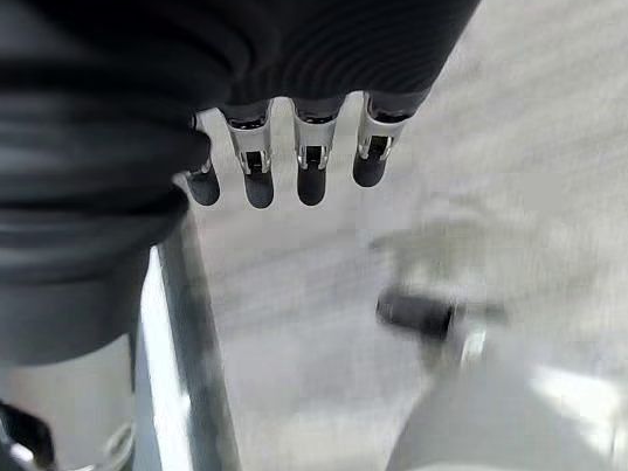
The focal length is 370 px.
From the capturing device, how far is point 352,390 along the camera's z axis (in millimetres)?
562

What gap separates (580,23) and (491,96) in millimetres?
136

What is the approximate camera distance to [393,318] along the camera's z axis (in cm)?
40.0

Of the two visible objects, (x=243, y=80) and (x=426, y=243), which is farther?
(x=426, y=243)

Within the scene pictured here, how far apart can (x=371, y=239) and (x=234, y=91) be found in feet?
1.667

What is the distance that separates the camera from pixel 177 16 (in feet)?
0.148

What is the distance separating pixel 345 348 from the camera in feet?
1.874

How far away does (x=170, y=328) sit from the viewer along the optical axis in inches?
20.12

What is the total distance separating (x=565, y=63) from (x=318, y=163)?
0.516 meters

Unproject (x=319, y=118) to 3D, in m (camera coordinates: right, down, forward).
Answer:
(0.002, -0.044, 0.140)

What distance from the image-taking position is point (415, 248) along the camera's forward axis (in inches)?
21.92

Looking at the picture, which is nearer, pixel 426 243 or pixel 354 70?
pixel 354 70

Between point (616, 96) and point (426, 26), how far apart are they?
583 mm

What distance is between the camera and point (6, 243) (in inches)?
1.63

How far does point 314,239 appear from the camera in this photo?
0.601 meters

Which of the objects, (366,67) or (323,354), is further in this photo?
(323,354)

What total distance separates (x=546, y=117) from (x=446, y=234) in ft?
0.646

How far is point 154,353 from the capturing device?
1.653 feet

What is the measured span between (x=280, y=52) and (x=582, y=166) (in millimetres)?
564

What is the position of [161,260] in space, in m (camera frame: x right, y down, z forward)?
(-0.230, 0.037, 0.537)

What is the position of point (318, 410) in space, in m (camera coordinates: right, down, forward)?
(0.006, 0.277, 0.575)
